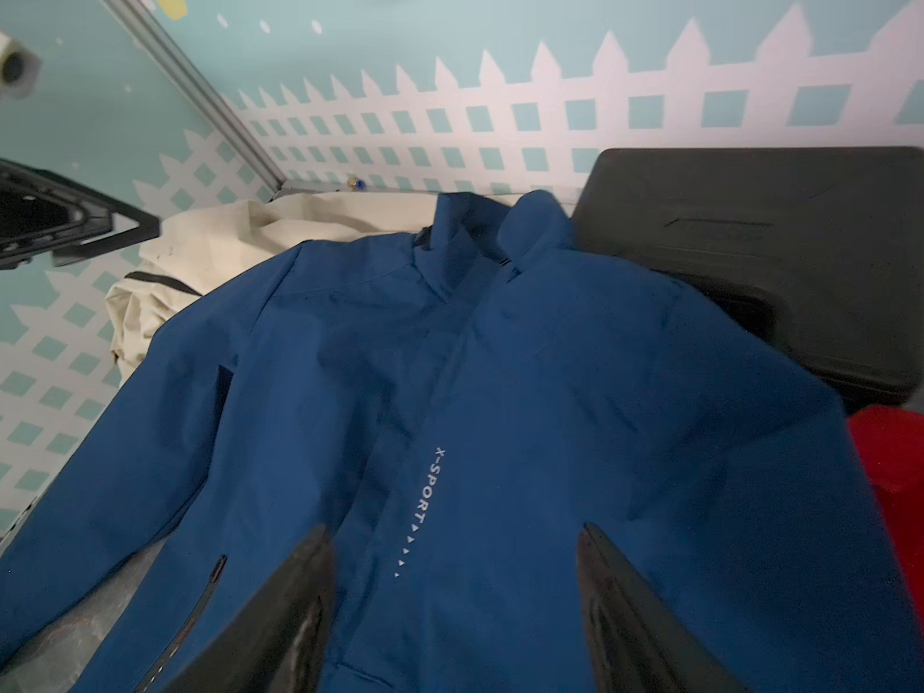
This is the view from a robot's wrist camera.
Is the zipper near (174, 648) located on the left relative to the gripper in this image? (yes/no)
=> Yes
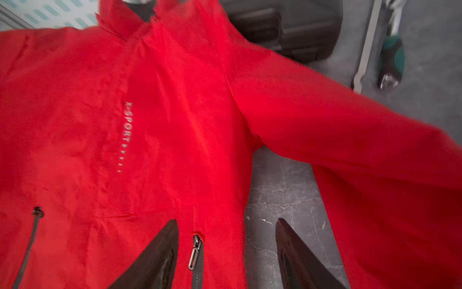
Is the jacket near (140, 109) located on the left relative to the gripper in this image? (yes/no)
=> Yes
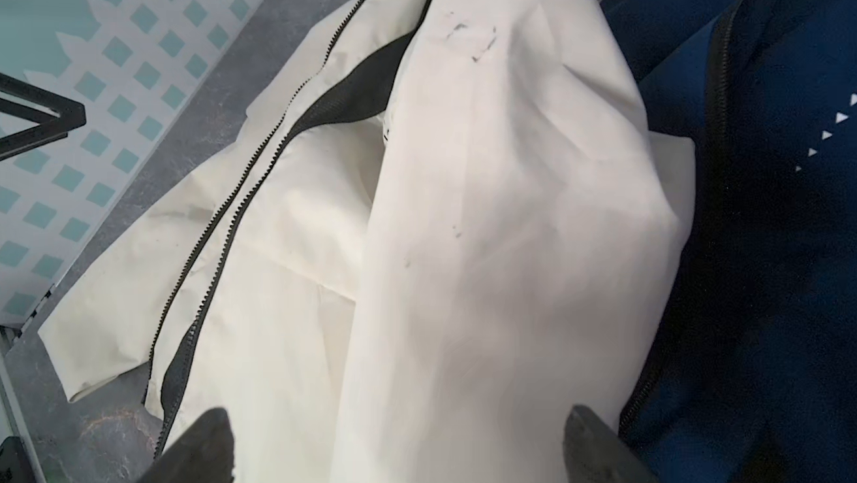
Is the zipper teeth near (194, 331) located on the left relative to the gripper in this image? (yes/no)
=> Yes
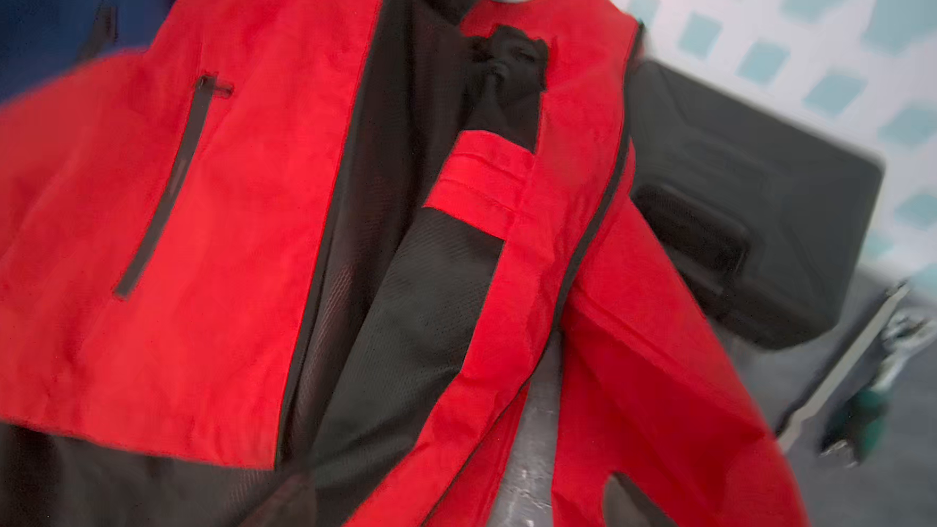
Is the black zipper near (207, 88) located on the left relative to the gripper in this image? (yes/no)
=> Yes
